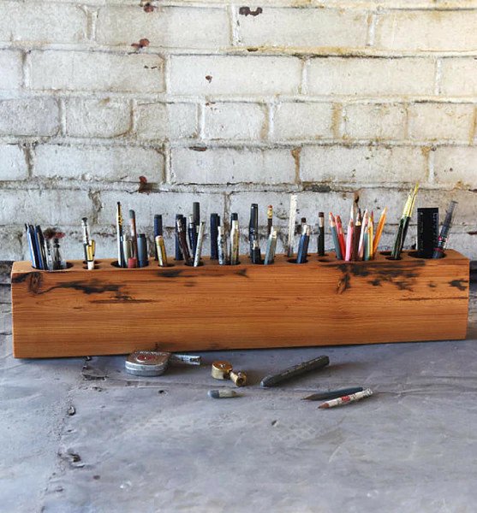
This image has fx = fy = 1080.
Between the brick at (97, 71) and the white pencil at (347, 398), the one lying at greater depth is the brick.
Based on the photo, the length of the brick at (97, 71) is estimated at 0.2 metres.
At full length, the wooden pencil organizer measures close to 0.6 metres.
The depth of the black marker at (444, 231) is 1.5 metres.
